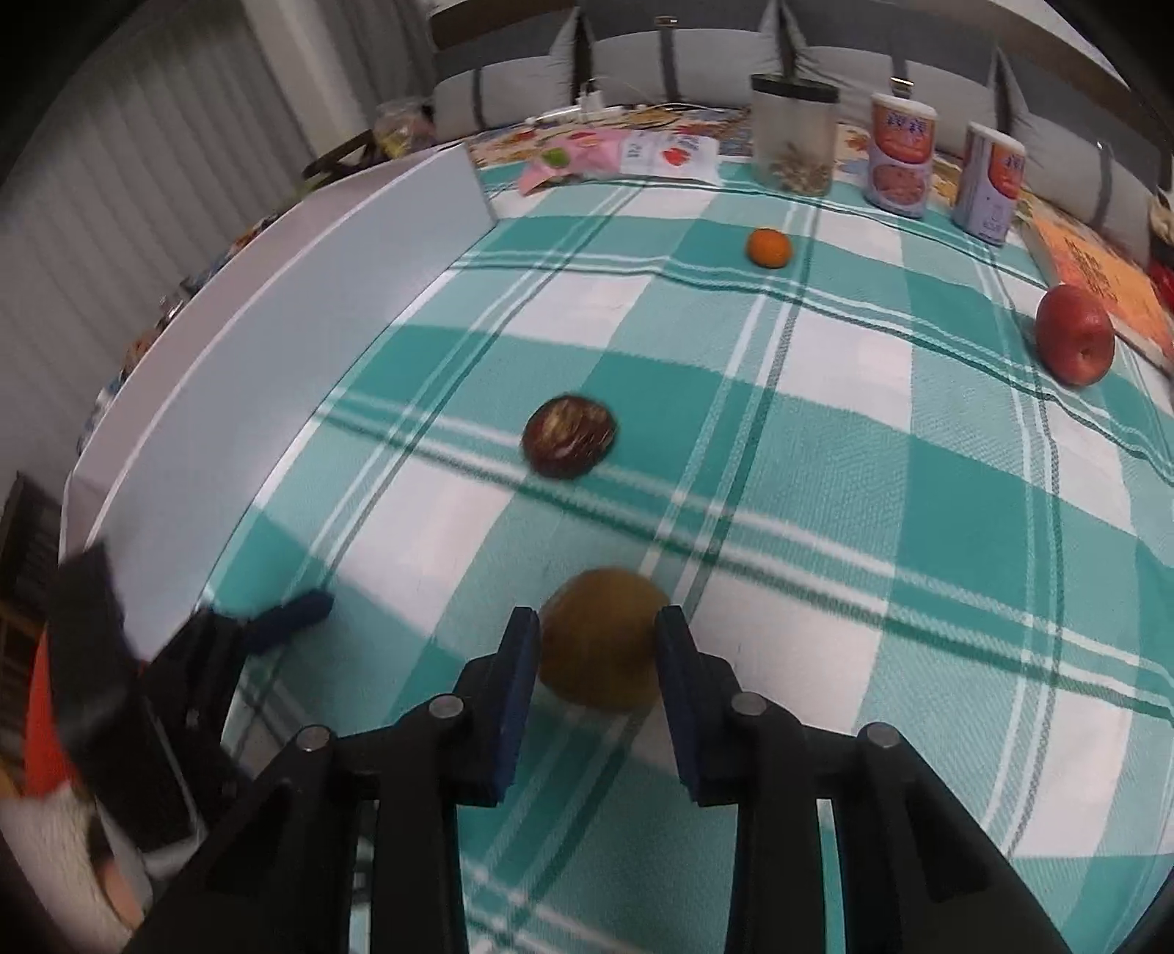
Suppose the older small orange fruit @ [768, 246] is centered in the frame; which way should the camera turn to center the dark round fruit @ [569, 435] instead, right or left? Answer: left
If the photo were a map with north at the top, would the dark round fruit @ [569, 435] be south of the snack packet @ [593, 153]? Answer: yes
If the robot kept only the left half of the image, would the older small orange fruit @ [768, 246] still be visible? Answer: no
Turn the image upside down: which of the round brown fruit @ [601, 621] or the snack packet @ [593, 153] would now appear higher? Answer: the round brown fruit
